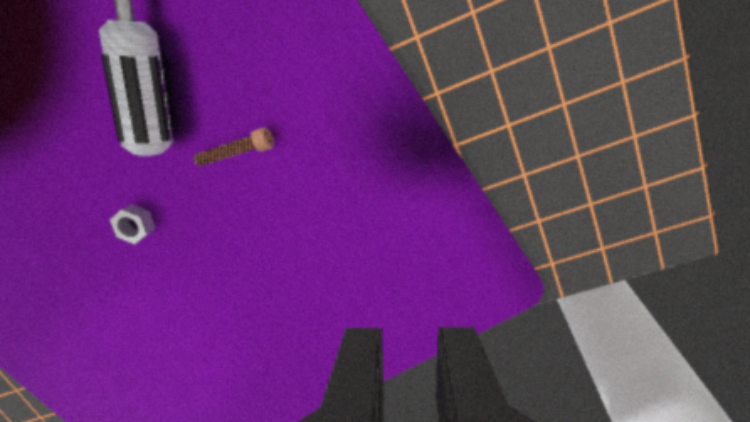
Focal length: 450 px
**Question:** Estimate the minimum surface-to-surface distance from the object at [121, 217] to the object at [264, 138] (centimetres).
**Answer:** 3.4

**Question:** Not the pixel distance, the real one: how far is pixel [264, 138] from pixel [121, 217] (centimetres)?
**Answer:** 7.2

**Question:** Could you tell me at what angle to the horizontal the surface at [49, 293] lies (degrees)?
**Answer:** 0

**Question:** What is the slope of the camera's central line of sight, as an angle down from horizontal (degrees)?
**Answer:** 68

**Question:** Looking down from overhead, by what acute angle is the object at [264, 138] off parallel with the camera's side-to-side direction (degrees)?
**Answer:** 19

